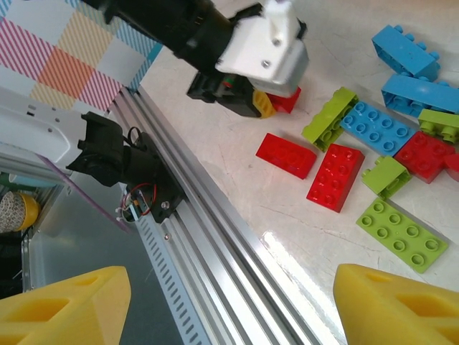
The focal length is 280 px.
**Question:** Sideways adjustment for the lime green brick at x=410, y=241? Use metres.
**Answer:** 0.152 metres to the right

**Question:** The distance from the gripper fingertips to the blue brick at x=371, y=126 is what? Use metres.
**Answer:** 0.239 metres

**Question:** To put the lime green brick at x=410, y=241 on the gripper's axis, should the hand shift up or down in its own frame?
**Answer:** down

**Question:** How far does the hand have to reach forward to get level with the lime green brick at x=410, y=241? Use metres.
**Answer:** 0.117 metres

